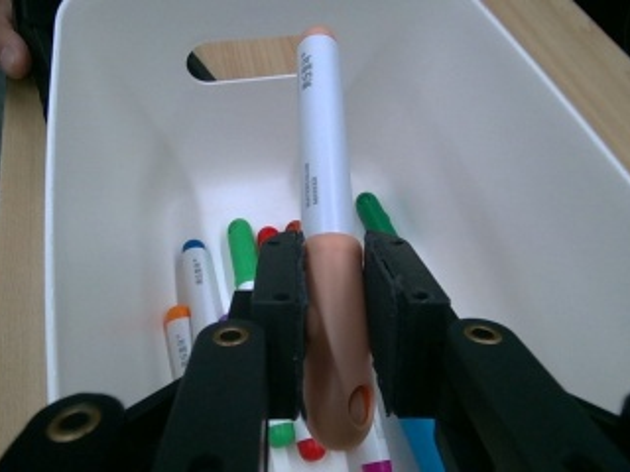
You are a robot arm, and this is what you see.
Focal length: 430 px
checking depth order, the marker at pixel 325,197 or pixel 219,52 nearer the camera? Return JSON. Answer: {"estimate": "marker at pixel 325,197"}
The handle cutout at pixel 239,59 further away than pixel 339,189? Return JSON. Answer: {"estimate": true}
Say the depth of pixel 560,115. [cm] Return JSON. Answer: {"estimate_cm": 16.9}
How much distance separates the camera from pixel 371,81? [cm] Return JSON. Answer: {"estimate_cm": 25.6}
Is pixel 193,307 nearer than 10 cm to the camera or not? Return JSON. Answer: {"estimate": false}
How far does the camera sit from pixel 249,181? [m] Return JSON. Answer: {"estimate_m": 0.294}
